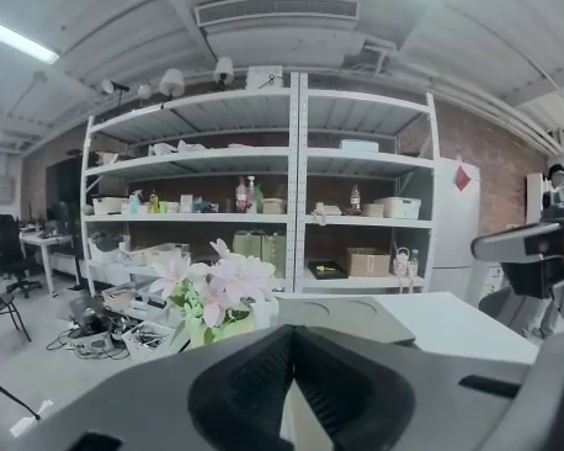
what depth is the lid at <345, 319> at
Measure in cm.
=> Looks like 32.5 cm.
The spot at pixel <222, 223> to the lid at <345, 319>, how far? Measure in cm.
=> My estimate is 166.8 cm.
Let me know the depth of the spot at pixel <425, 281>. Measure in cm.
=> The camera is 110.2 cm from the spot at pixel <425, 281>.
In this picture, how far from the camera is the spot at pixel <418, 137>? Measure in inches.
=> 61.6 in or so.
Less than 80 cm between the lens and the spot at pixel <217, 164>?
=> No.
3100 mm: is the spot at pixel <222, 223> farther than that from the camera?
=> No.
